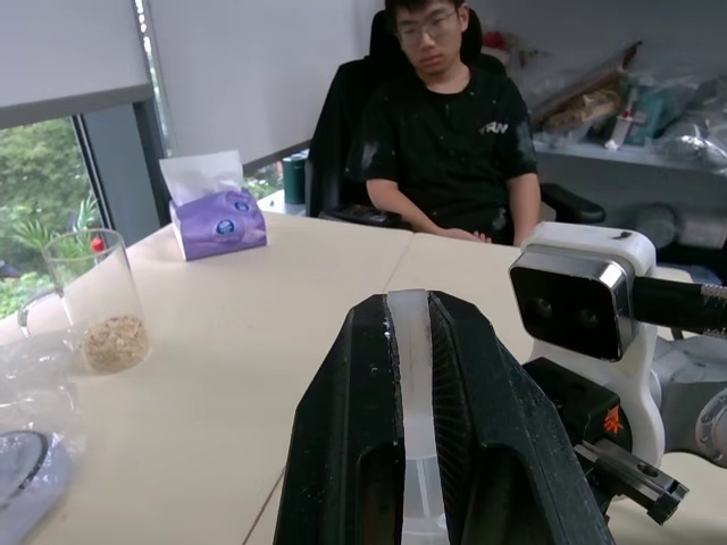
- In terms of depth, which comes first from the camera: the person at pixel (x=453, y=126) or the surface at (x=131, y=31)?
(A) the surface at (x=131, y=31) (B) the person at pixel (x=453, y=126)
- (A) the surface at (x=131, y=31)
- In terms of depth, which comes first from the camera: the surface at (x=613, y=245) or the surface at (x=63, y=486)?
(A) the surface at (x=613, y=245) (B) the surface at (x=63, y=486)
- (A) the surface at (x=613, y=245)
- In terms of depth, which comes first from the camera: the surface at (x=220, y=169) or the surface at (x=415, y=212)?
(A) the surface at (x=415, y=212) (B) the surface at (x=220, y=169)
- (B) the surface at (x=220, y=169)
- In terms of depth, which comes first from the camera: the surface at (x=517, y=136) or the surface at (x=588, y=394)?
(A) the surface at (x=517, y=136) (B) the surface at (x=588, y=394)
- (B) the surface at (x=588, y=394)
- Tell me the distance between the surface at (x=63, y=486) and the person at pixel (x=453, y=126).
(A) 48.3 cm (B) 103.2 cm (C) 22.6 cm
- (B) 103.2 cm
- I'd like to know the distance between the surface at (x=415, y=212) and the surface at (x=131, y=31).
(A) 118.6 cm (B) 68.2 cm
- (B) 68.2 cm
